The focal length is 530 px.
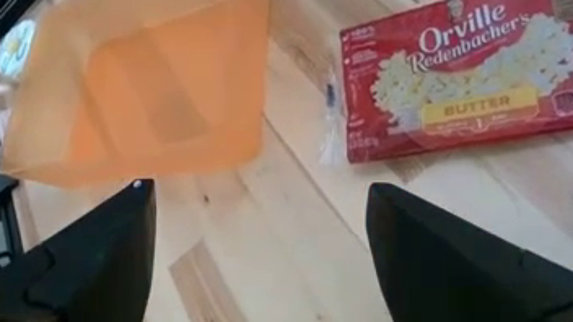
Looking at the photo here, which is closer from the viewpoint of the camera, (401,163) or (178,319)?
(401,163)

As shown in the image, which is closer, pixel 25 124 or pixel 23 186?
pixel 25 124

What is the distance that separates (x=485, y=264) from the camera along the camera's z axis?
0.075 m

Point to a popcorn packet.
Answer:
(492, 62)

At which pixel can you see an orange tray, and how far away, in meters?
(132, 77), 0.520 meters

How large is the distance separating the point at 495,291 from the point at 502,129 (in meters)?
0.270

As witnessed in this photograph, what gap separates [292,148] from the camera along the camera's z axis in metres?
0.400

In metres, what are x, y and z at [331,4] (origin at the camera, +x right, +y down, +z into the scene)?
(0.036, -0.127, 0.429)

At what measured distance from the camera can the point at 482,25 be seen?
1.125 ft

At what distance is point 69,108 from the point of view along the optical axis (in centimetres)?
54.1

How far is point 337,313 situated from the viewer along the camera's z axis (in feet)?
1.128

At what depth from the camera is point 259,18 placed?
0.440m

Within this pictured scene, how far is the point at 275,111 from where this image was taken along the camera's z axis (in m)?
0.419

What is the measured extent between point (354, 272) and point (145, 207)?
0.881 feet

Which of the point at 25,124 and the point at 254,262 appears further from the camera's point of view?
the point at 25,124

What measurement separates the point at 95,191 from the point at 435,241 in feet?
1.486

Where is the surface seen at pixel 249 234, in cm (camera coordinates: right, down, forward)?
(-2.7, 5.3, 39.1)

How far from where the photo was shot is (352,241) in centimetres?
35.4

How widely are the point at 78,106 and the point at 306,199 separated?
0.301 m
